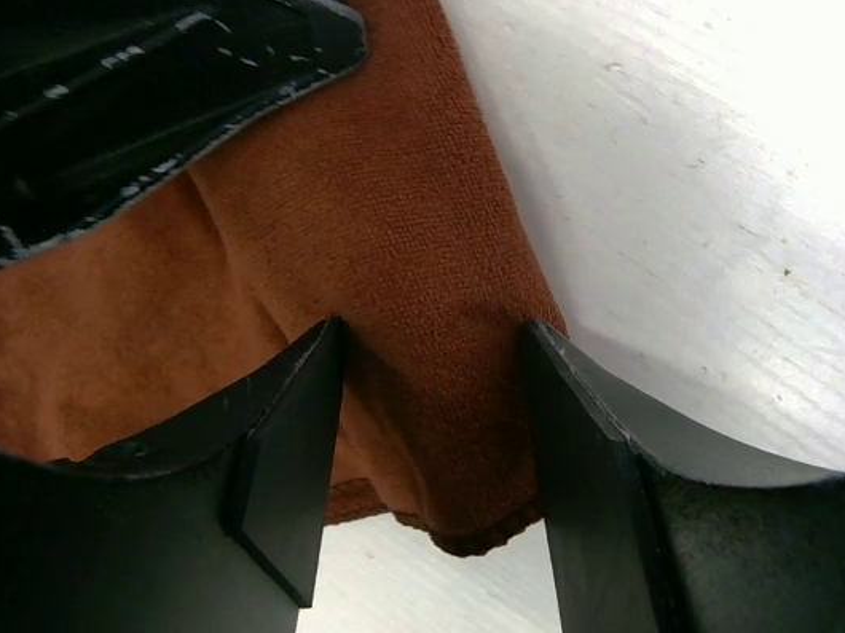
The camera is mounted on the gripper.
How far is the brown towel at [359, 206] displaced sideways from the gripper fingers, in cm?
Answer: 1.7 cm left
How far forward must the end effector still travel before its fingertips come level with the brown towel at [359, 206], in cm?
Answer: 1.9 cm
